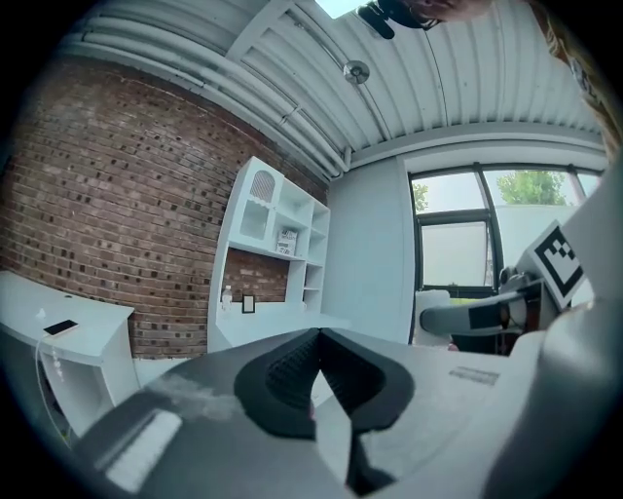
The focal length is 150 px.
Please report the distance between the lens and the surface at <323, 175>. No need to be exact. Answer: The camera is 2.1 m from the surface at <323, 175>.
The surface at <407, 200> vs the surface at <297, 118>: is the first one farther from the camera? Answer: Yes
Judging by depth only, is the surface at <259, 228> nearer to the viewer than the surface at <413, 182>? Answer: Yes
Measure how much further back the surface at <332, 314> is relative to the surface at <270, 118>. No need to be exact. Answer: My estimate is 0.5 m.
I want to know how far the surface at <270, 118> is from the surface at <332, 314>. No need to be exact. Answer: My estimate is 2.2 m.
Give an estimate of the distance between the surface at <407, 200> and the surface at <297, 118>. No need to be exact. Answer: Roughly 1.4 m in a straight line.
